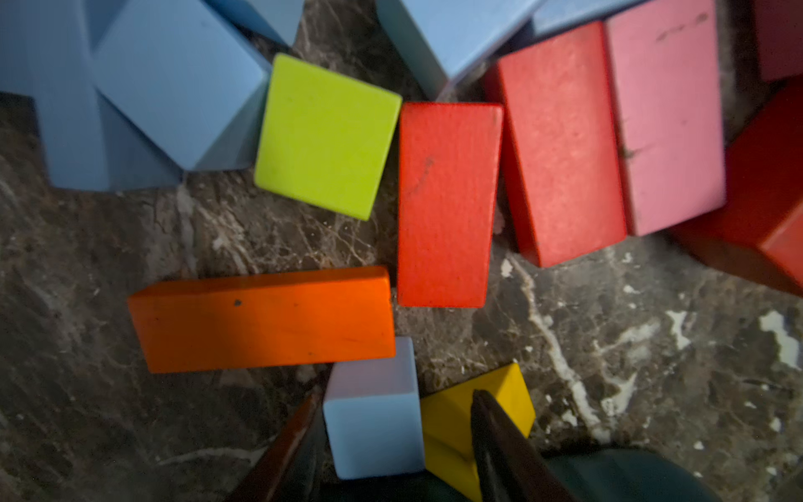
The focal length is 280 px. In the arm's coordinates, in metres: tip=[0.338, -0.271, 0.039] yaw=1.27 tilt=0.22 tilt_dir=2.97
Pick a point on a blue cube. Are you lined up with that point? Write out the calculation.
Blue cube: at (373, 429)
Going straight down, the gripper lands at: (394, 402)
Error right in the image ~ -0.007 m
Error up in the image ~ -0.004 m
Image right, in the arm's axes = (cos(yaw), sin(yaw)) = (cos(1.27), sin(1.27)) = (0.296, 0.955)
Image up, in the arm's axes = (-sin(yaw), cos(yaw)) = (-0.955, 0.296)
Move = error right * image right + error up * image up = -0.007 * (0.296, 0.955) + (-0.004) * (-0.955, 0.296) = (0.002, -0.008) m
New position = tip + move = (0.338, -0.271) + (0.002, -0.008) = (0.340, -0.279) m
Distance to move = sqrt(0.002**2 + (-0.008)**2) = 0.008 m
Lined up (within 0.02 m)? 0.008 < 0.02, so yes
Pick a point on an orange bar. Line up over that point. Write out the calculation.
Orange bar: at (265, 320)
Going straight down, the gripper lands at: (394, 402)
Error right in the image ~ -0.044 m
Error up in the image ~ 0.025 m
Image right, in the arm's axes = (cos(yaw), sin(yaw)) = (cos(1.27), sin(1.27)) = (0.296, 0.955)
Image up, in the arm's axes = (-sin(yaw), cos(yaw)) = (-0.955, 0.296)
Move = error right * image right + error up * image up = -0.044 * (0.296, 0.955) + 0.025 * (-0.955, 0.296) = (-0.037, -0.035) m
New position = tip + move = (0.338, -0.271) + (-0.037, -0.035) = (0.301, -0.306) m
Distance to move = sqrt((-0.037)**2 + (-0.035)**2) = 0.051 m
Lined up to begin with (within 0.02 m)? 0.051 >= 0.02, so no
